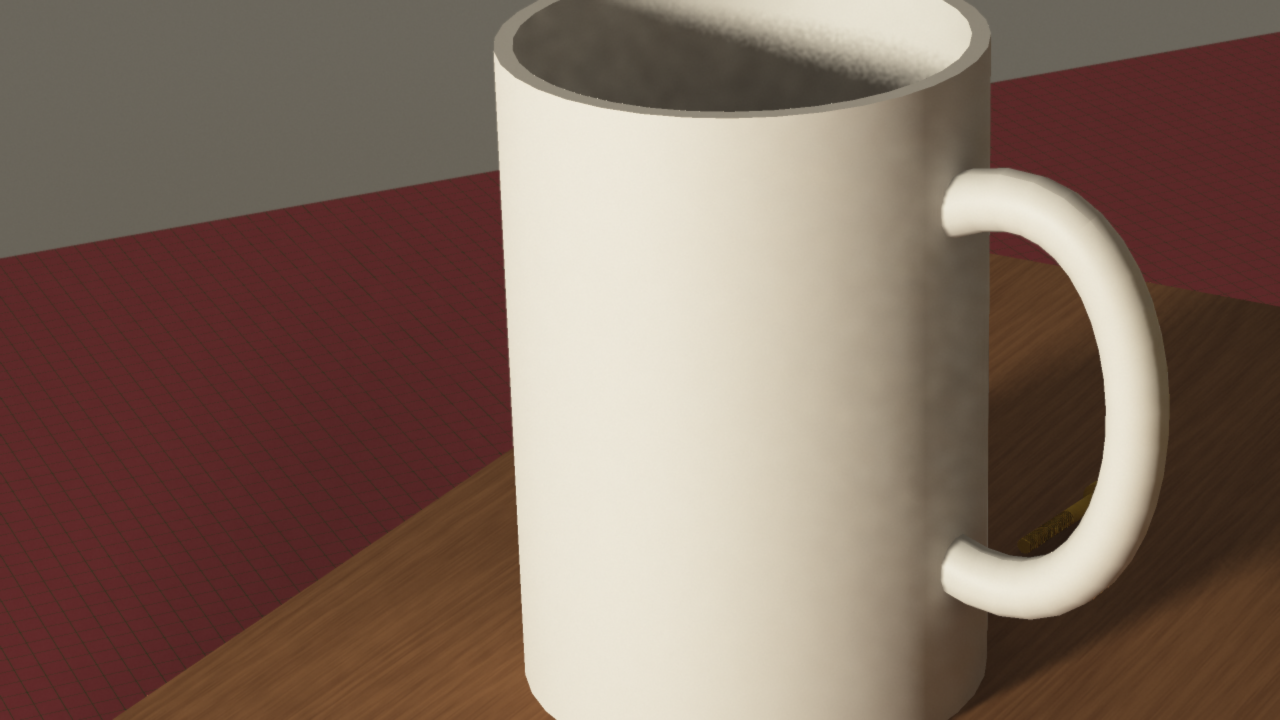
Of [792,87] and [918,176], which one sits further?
[792,87]

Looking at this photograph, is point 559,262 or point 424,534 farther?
point 424,534

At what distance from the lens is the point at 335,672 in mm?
619

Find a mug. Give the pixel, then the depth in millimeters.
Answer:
[781, 358], 554 millimeters

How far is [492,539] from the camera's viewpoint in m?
0.665

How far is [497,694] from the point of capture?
2.000ft

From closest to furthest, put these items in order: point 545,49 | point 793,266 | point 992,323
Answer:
point 793,266 → point 545,49 → point 992,323

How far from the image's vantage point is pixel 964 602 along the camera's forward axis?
1.920 ft

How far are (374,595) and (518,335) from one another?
0.274ft

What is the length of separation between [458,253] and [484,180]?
30.5cm

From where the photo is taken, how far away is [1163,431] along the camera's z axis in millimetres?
555

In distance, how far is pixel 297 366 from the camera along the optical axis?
4897 millimetres

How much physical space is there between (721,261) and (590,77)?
69mm

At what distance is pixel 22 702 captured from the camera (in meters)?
4.041

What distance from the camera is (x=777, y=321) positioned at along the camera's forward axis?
0.552 metres

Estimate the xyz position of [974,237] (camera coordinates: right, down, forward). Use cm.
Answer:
(5.3, -1.9, 57.1)

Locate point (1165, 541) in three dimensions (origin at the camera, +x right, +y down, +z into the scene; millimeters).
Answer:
(96, 33, 655)

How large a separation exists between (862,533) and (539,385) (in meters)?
0.057
